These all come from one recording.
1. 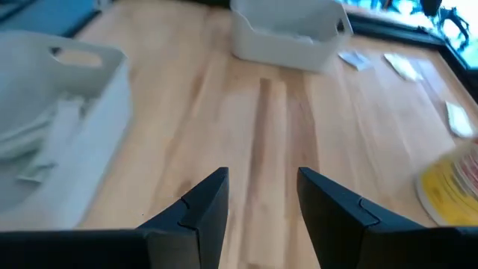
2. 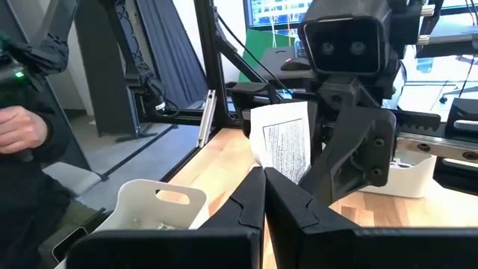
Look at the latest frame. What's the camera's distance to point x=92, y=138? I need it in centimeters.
278.6

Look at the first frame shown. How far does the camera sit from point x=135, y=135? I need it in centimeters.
29.6

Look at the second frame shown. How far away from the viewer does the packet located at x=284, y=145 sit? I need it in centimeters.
12.4

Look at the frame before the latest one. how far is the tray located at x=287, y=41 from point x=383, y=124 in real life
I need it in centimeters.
19.8

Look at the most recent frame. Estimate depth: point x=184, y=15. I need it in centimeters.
306.9

